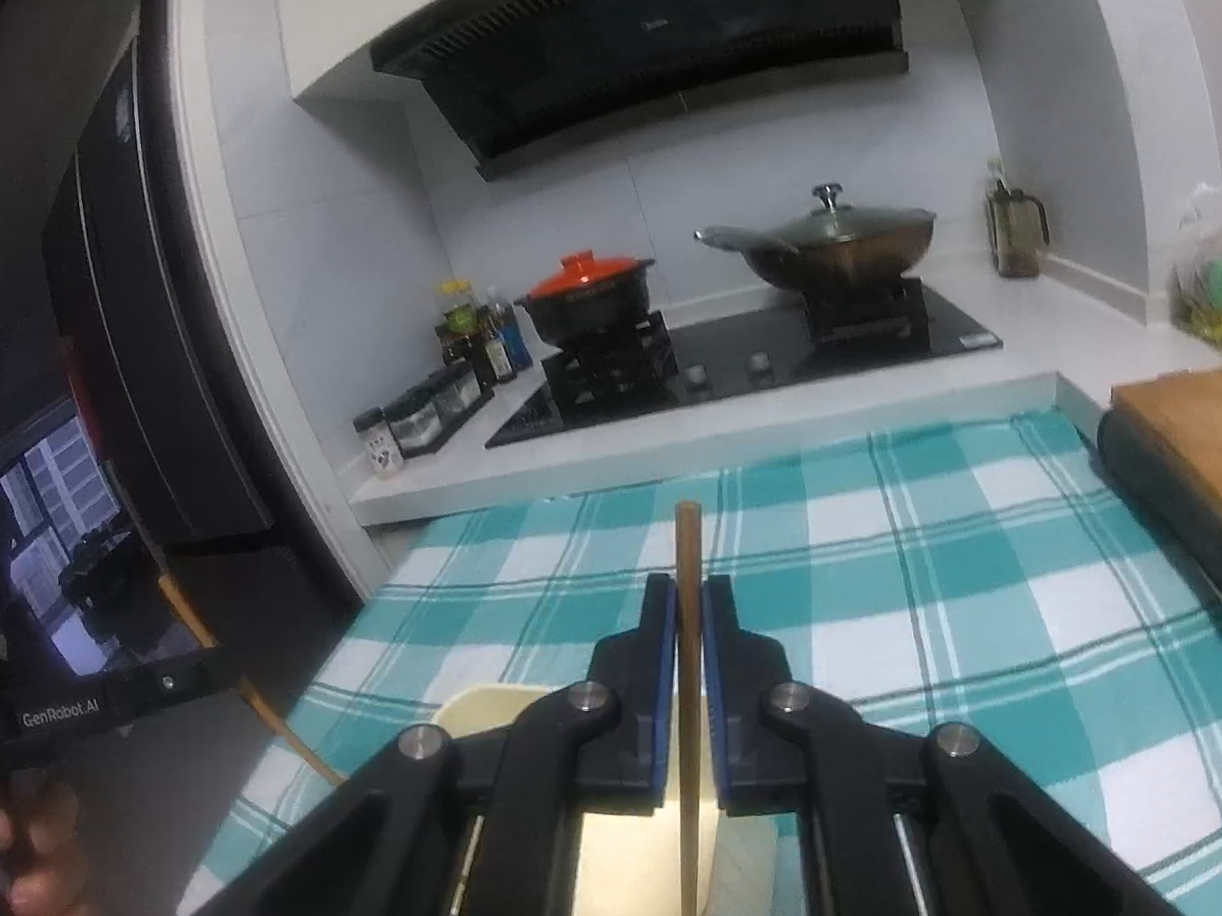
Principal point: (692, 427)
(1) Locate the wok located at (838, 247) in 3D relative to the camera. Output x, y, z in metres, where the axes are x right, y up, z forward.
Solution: (0.206, 0.265, 0.673)
